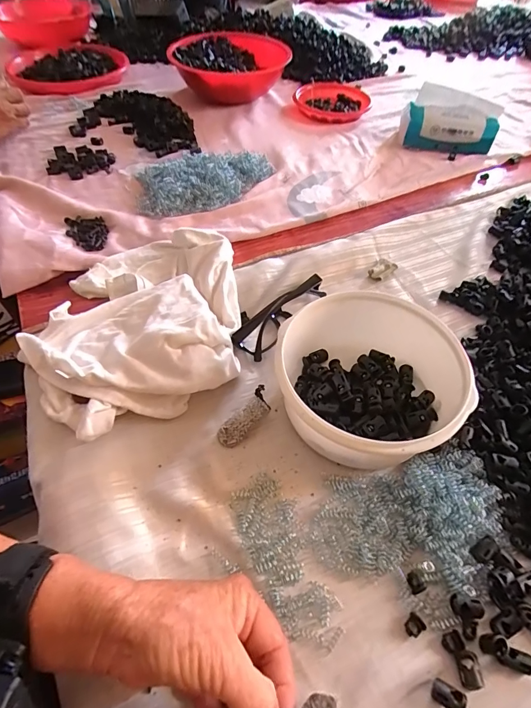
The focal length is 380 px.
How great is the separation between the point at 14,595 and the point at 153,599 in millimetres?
74

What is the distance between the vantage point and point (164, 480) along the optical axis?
1.090 ft

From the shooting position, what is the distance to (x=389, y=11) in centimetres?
134.6

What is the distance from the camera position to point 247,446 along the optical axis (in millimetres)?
351

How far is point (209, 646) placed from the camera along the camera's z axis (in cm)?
20.1

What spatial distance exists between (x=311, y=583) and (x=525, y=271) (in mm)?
445

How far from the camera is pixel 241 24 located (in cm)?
144.1

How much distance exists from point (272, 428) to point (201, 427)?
0.067 m

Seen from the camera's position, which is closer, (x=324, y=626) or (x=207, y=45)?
(x=324, y=626)

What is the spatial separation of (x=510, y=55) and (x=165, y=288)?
1186 millimetres

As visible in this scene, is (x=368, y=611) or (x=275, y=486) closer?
(x=368, y=611)

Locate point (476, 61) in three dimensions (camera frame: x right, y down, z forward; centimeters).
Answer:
(55.1, -76.1, 98.7)

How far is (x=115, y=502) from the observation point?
31.3 centimetres

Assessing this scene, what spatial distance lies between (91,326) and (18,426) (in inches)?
16.46

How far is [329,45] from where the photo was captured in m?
0.892

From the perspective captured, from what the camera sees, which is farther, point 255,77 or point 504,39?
point 504,39

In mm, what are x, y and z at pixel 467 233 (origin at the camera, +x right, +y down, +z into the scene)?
(286, -171, 536)

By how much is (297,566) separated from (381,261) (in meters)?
0.372

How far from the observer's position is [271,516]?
310 millimetres

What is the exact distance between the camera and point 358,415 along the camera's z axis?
13.33 inches

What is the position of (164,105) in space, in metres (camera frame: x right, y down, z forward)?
(-0.236, -0.583, 0.888)

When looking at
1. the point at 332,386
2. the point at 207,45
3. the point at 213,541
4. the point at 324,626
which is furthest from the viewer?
the point at 207,45

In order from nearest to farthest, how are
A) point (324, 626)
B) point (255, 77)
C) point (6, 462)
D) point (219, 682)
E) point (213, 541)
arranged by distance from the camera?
point (219, 682) < point (324, 626) < point (213, 541) < point (6, 462) < point (255, 77)
